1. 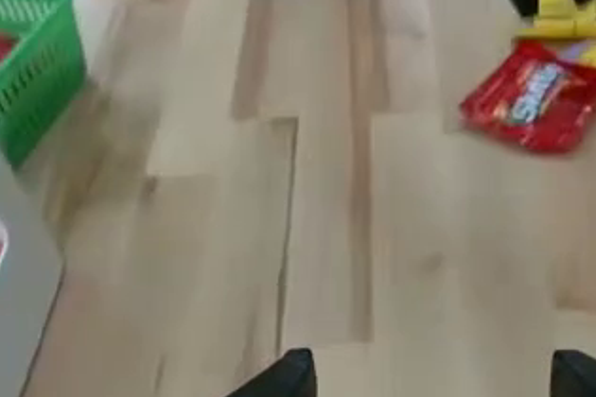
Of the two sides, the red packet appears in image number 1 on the right.
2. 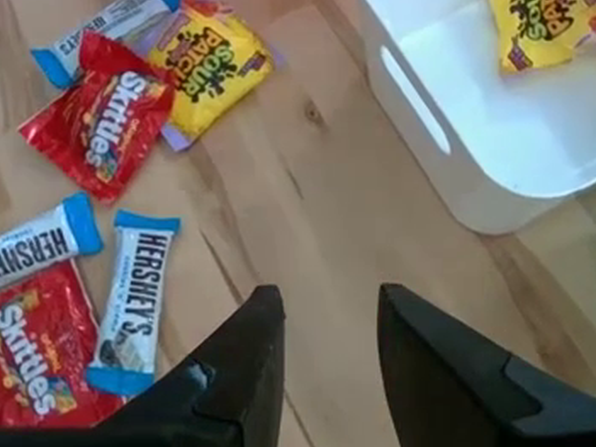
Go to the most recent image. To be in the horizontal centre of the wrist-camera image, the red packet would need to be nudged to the right.
